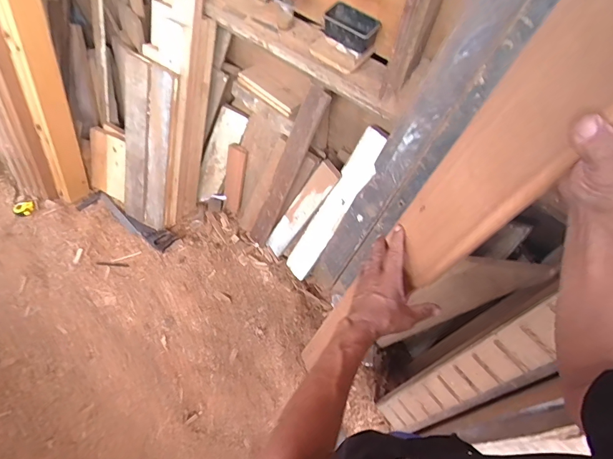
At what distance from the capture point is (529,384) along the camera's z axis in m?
0.800

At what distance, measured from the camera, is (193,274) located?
4.942 feet

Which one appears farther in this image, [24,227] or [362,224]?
[24,227]

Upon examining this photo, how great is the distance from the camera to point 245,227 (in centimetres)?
163.6

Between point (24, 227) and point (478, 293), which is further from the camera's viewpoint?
point (24, 227)

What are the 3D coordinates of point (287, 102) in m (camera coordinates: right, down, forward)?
(-0.072, -0.479, 1.425)

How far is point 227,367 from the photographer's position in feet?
4.479

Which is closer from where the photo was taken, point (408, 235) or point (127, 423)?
point (408, 235)

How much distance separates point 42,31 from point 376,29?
103.0cm

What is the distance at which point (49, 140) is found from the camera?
1427 millimetres

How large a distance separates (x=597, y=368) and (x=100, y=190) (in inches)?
71.46

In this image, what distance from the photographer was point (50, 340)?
1.398m

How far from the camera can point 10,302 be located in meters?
1.437

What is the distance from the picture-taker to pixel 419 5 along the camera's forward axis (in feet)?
2.606

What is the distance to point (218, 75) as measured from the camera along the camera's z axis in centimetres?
137.6

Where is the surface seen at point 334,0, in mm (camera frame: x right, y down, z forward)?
(77, -633, 1044)

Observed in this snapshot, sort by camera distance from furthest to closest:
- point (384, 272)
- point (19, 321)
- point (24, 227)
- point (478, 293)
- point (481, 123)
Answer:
point (24, 227) > point (19, 321) > point (478, 293) > point (384, 272) > point (481, 123)

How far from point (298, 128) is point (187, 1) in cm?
49.4

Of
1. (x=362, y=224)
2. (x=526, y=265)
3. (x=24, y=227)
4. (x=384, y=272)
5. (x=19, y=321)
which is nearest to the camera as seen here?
(x=384, y=272)

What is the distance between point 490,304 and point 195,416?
3.369ft

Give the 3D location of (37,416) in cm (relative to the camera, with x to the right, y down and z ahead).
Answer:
(-91.5, 63.5, 128.5)

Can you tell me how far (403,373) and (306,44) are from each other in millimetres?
1217

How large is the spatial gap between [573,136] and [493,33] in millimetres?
574
